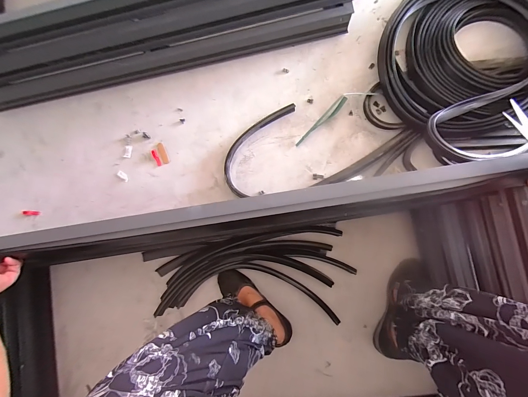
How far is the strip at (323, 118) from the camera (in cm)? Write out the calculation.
Endpoints: (345, 95), (297, 146)
Real span ≈ 20.2 cm
Span in the image = √((345 - 297)² + (146 - 95)²) = 70 px
Focal length ≈ 240 px
Distance from the camera = focal length · real span / span in the image = 240 · 20.2 / 70 = 69.3 cm
